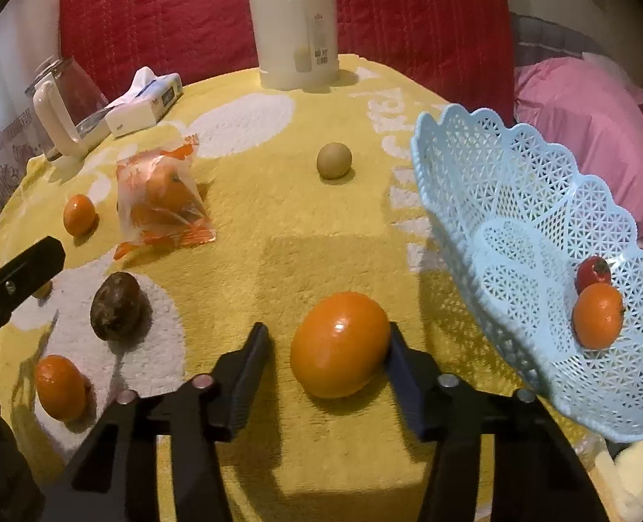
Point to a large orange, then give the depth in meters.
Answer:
(339,345), 0.092 meters

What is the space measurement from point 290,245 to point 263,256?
1.7 centimetres

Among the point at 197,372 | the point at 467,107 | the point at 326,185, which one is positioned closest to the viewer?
the point at 197,372

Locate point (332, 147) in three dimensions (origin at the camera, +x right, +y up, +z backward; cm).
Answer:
(0.8, 8.2, -18.5)

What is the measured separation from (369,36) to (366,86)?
1.915ft

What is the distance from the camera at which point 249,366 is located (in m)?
0.09

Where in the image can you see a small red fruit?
(594, 272)

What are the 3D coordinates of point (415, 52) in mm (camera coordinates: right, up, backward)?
(313, 697, -672)

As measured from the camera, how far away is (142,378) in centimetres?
11.3

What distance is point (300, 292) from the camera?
0.463 ft

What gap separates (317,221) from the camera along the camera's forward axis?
0.17 metres

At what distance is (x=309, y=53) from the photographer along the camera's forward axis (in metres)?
0.29

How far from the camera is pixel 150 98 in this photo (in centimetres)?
28.2

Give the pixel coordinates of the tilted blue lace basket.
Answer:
(503, 201)

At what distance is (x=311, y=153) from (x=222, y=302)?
0.14 m

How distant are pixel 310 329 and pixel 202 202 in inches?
5.68

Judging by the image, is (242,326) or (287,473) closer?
(287,473)

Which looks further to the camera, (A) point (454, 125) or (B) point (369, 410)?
(A) point (454, 125)

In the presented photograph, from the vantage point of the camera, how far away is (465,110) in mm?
139

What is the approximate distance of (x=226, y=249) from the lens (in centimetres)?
16.2
